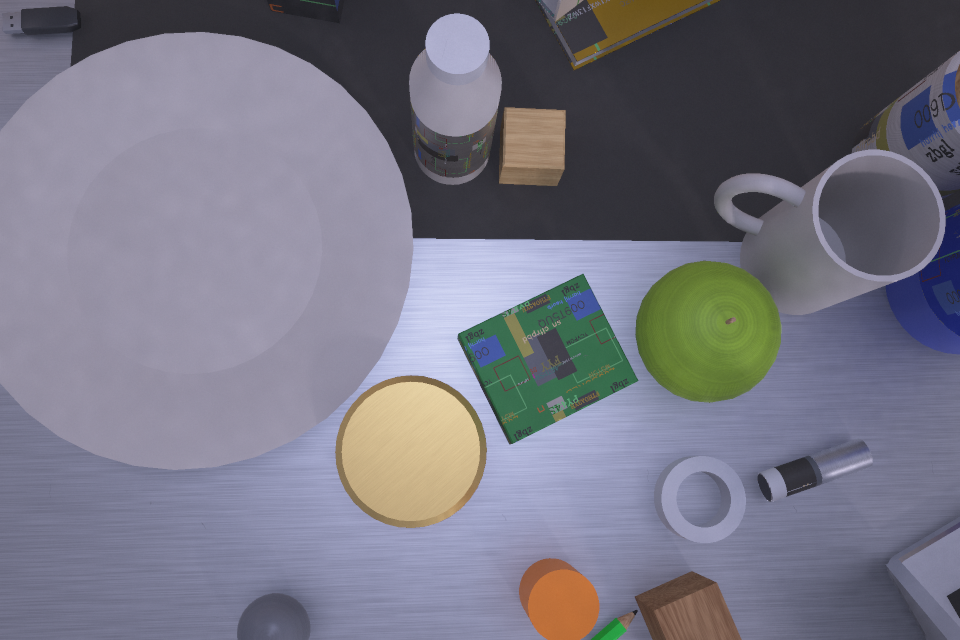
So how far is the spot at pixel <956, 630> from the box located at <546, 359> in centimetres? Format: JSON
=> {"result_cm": 24.3}
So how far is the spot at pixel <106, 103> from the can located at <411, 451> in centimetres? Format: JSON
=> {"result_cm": 28.1}
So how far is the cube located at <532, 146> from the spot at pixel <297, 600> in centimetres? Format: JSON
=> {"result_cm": 29.7}
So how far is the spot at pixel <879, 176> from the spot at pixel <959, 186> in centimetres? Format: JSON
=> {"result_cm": 6.7}
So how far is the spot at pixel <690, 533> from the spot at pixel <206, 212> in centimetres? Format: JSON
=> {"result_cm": 34.4}
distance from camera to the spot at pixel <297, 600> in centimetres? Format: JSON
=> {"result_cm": 52.7}
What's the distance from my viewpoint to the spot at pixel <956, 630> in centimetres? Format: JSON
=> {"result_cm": 41.6}
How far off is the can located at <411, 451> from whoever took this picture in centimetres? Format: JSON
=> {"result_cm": 50.8}
